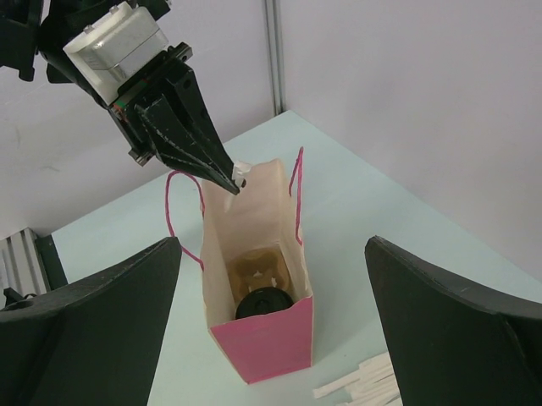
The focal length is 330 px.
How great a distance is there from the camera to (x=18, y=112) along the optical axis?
62.1 centimetres

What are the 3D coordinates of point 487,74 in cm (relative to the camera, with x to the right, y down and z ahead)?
(31.3, -19.2, 48.2)

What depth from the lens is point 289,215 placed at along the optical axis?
17.38 inches

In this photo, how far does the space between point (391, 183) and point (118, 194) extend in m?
0.69

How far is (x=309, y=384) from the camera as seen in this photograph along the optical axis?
51.2cm

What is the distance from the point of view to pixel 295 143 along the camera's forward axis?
2.911ft

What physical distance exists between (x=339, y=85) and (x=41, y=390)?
780mm

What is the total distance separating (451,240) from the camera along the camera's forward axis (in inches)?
25.79

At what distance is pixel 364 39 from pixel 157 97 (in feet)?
1.71

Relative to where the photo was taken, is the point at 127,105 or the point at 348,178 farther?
the point at 348,178

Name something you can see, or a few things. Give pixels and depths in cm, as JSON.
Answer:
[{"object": "bag", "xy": [262, 338], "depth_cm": 37.3}]

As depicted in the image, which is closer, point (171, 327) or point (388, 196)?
point (171, 327)

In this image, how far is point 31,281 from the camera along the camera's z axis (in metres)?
0.67

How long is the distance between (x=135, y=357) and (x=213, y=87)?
2.681 ft

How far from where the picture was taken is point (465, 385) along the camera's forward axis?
74 millimetres

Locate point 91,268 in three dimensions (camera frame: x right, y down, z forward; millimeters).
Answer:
(-383, 132, 685)

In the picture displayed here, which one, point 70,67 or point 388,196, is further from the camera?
point 388,196

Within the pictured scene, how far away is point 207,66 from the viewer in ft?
2.60
